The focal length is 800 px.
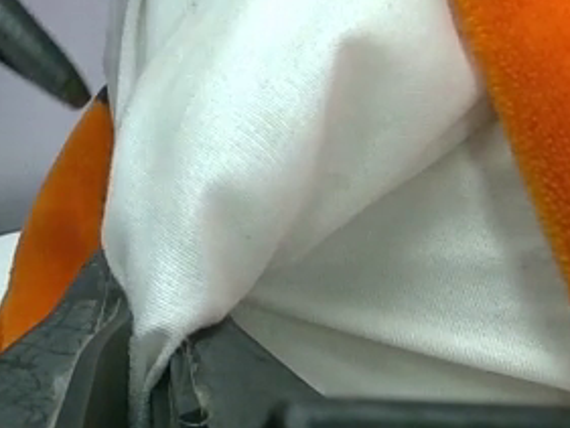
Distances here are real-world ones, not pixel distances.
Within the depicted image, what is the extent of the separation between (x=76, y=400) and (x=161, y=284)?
0.102ft

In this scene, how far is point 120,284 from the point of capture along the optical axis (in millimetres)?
112

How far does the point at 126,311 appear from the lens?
105 mm

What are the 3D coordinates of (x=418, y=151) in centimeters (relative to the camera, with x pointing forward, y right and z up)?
(12.7, 2.0, 1.0)

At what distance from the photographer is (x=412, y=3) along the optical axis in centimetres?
12.1

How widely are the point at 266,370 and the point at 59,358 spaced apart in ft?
0.08

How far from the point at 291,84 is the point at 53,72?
5.2 centimetres

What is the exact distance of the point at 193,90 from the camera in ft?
0.39

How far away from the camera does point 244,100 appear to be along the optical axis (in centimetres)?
11.2

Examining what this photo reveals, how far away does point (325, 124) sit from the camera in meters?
0.12

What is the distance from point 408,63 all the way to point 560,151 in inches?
0.94

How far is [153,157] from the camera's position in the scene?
11.6 cm

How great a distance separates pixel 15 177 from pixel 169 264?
702mm

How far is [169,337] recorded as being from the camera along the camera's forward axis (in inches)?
3.95

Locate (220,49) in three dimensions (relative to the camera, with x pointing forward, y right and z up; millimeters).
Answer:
(119, -10, 25)

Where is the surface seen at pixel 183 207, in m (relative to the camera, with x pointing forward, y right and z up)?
(0.107, -0.014, 0.001)

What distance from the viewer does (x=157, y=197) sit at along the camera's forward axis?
0.367 feet

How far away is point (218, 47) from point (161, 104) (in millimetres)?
12
